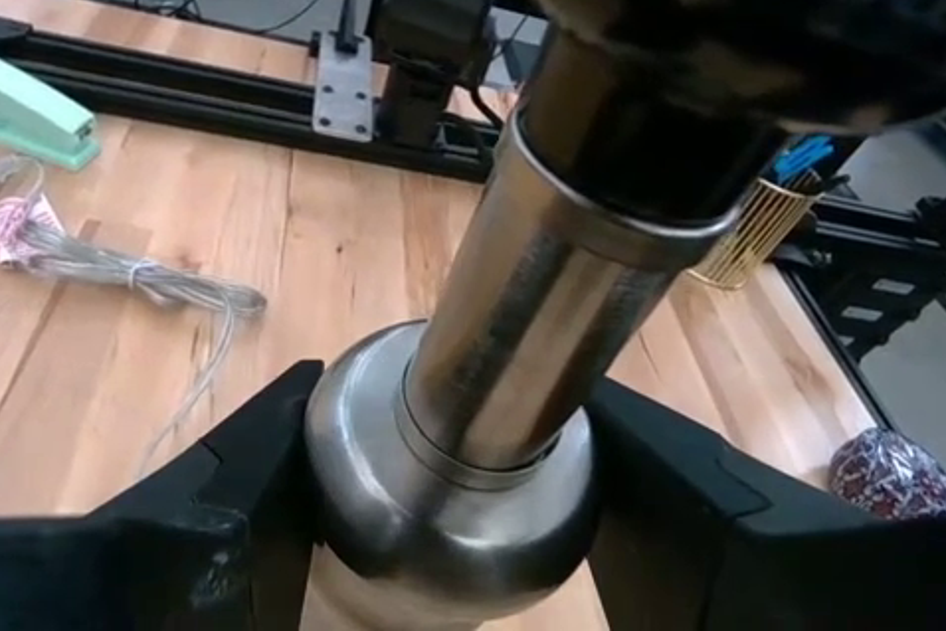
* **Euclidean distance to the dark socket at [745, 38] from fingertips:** 8 centimetres
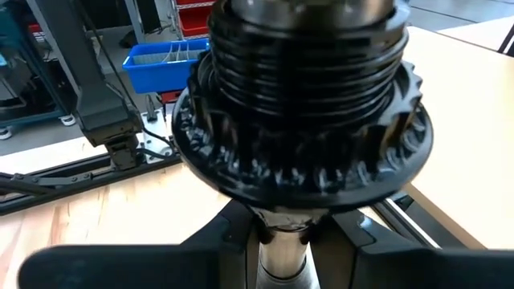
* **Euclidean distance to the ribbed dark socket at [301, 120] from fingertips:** 6 centimetres
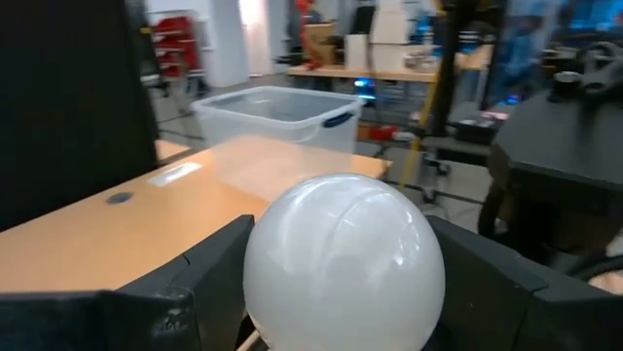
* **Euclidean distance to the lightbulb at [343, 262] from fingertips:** 3 centimetres
